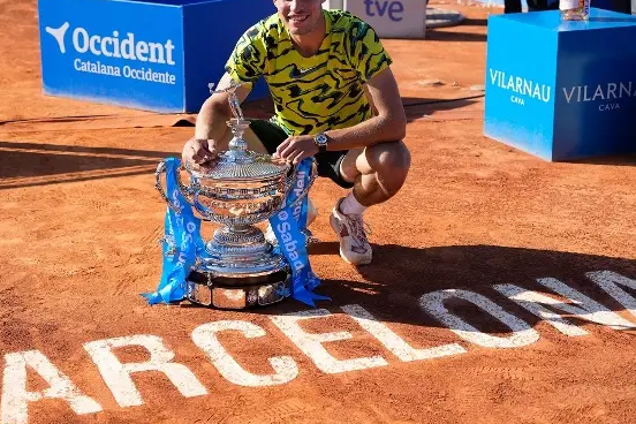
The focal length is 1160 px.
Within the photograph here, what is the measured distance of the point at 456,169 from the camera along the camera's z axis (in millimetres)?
7178

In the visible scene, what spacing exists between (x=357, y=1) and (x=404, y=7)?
0.55 meters

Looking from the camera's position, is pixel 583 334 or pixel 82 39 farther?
pixel 82 39

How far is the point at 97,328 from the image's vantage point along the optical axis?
4.70 metres

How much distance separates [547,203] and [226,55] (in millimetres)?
3287

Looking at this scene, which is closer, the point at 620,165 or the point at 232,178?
the point at 232,178

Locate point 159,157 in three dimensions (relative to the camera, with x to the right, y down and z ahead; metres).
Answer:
(-1.02, -0.35, 7.45)

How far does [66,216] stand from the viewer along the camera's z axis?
6219 millimetres

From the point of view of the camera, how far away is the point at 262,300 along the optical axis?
16.1ft

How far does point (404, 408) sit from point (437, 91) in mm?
5931

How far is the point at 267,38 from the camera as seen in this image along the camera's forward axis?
5038mm

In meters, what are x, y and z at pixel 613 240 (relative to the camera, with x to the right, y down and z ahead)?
(1.47, 0.14, 5.82)

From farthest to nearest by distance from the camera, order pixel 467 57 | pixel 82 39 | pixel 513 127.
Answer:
pixel 467 57 > pixel 82 39 > pixel 513 127

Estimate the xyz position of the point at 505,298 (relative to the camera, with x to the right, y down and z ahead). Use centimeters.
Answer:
(81, 37, 503)

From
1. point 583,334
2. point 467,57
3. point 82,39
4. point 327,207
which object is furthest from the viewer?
point 467,57

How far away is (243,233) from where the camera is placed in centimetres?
499

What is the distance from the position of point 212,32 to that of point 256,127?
3.35 m

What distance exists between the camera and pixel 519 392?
416 centimetres

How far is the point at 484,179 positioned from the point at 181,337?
2.89 metres

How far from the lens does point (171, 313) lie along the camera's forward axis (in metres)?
4.86

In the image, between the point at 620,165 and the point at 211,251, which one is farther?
the point at 620,165

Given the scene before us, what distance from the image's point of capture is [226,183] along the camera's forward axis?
4758mm

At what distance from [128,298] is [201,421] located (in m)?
1.23
